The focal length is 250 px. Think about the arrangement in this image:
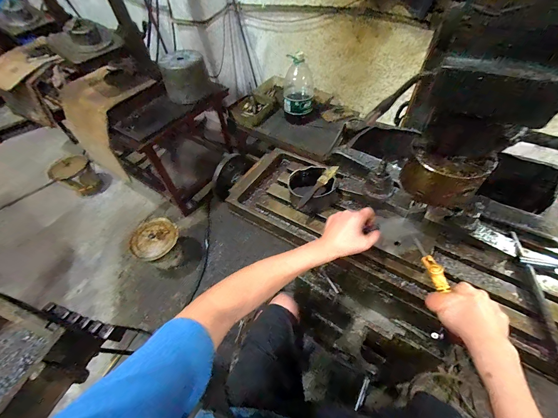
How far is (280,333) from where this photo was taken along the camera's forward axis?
66.6 cm

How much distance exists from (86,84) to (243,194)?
147.0 centimetres

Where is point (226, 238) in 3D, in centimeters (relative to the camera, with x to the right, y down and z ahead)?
(-33.2, 18.4, 158.3)

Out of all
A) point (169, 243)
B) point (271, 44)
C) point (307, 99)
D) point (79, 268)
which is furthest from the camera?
point (271, 44)

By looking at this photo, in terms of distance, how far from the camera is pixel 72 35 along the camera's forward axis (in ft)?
3.91

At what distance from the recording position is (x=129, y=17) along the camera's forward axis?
133.8 centimetres

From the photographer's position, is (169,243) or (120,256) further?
(120,256)

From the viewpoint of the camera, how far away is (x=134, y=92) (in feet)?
4.49

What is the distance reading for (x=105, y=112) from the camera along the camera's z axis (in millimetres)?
1279

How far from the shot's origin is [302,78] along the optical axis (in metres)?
1.42

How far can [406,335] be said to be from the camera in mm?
595

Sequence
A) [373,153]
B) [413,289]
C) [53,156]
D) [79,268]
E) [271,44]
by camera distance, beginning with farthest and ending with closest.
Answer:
[53,156] → [271,44] → [79,268] → [373,153] → [413,289]

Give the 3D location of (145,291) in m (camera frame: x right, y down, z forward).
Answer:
(-0.776, 0.483, 1.467)

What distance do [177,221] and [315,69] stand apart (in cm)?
139.7

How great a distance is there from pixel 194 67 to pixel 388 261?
1.30 m

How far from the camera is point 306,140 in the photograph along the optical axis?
167.6 cm

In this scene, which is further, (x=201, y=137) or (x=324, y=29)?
(x=201, y=137)

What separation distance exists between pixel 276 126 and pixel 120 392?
159.2 cm

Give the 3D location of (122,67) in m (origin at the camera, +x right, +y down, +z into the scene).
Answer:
(-0.922, -0.839, 1.493)

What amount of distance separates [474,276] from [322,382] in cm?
41.3

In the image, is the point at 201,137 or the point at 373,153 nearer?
the point at 373,153

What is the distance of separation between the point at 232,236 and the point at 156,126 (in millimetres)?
763

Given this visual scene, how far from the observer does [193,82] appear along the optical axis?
134.1 centimetres
